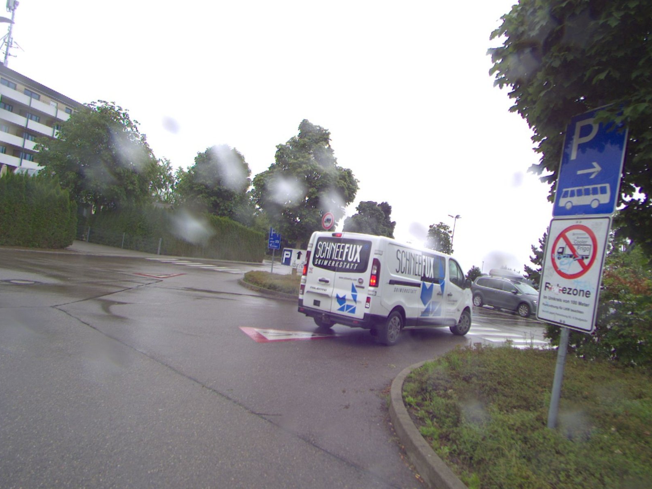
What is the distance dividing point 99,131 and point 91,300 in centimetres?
1886

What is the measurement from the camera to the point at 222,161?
1621 inches

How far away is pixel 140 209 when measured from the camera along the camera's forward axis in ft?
85.5

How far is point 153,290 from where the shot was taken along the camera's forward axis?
437 inches

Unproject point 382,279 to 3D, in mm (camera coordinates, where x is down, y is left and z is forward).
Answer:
(600, -1012, 7025)

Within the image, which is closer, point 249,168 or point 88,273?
point 88,273

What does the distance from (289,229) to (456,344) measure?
27.5 ft

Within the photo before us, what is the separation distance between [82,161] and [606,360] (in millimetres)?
29888

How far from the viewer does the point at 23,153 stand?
204 feet

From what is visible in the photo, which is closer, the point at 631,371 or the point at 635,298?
the point at 631,371

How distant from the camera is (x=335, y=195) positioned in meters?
15.3

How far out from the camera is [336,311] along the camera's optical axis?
725cm

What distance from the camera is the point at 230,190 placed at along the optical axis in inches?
1659

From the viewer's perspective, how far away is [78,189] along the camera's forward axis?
2711 cm

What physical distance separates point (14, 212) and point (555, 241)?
841 inches

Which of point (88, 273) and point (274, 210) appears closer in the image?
point (88, 273)

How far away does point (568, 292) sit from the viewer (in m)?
3.33

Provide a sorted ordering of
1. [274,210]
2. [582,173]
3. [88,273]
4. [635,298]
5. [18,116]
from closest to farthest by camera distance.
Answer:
1. [582,173]
2. [635,298]
3. [88,273]
4. [274,210]
5. [18,116]

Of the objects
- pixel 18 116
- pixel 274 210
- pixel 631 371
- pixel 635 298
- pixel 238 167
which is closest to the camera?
pixel 631 371

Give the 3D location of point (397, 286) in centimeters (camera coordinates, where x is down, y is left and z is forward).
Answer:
(76, -136, 745)

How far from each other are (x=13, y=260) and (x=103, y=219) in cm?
888

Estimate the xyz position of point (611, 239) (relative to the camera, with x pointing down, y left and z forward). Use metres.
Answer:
(-0.04, -2.21, 2.98)

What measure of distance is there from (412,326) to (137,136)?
80.1ft
